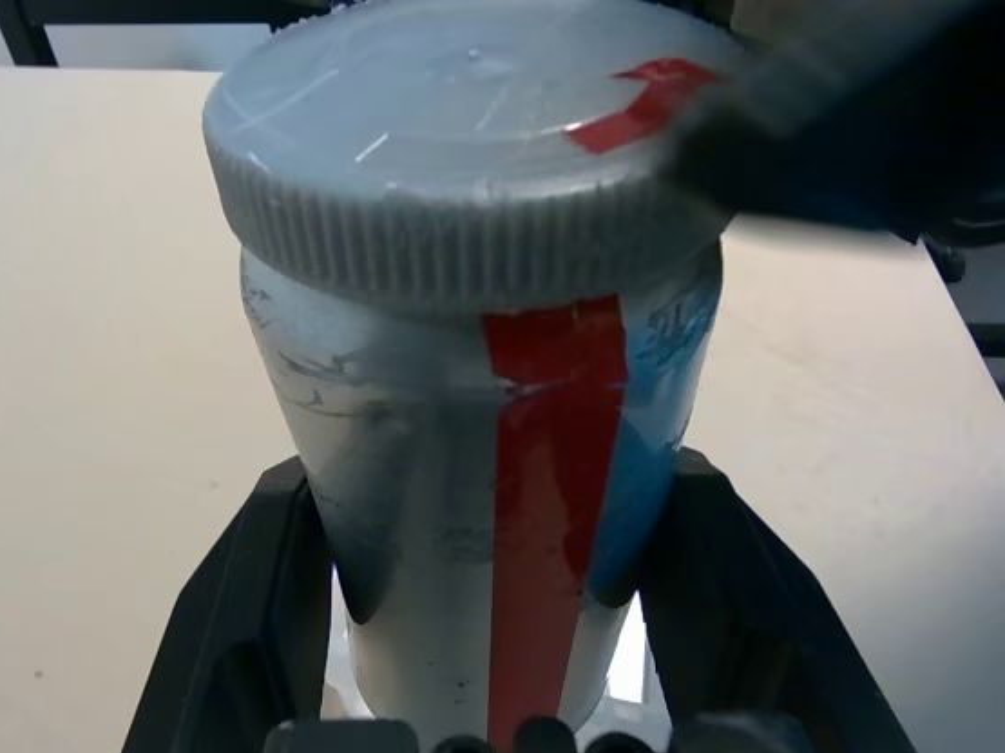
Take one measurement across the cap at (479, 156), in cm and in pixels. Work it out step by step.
Physical size ≈ 3.8 cm
Endpoints: (210, 156), (661, 156)
Size in the image = 661 − 210 = 451 px
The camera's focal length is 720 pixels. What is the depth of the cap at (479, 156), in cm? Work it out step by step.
Depth = focal length × physical size ÷ size in the image = 720 × 3.8 ÷ 451 = 6.1 cm
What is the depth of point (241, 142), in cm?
6.1
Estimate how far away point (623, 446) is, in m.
0.075
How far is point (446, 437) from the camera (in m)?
0.070
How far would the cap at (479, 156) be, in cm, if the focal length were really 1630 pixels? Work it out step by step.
Depth = focal length × physical size ÷ size in the image = 1630 × 3.8 ÷ 451 = 13.7 cm
